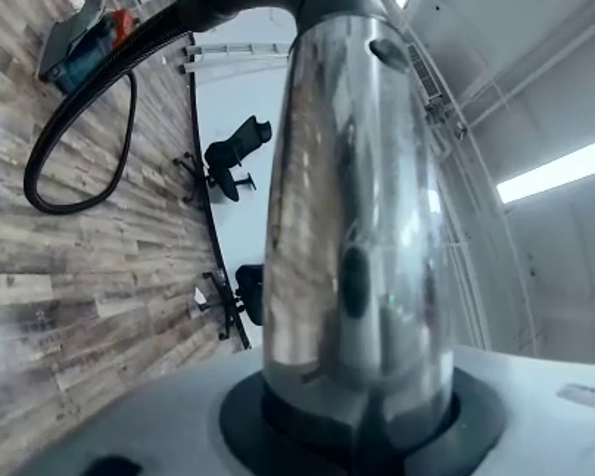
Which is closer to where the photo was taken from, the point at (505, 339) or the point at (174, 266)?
The point at (174, 266)
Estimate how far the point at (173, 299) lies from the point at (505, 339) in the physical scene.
399 cm
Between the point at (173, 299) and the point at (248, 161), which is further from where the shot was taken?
The point at (248, 161)
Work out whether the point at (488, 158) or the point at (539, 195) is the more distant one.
The point at (488, 158)
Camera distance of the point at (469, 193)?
221 cm
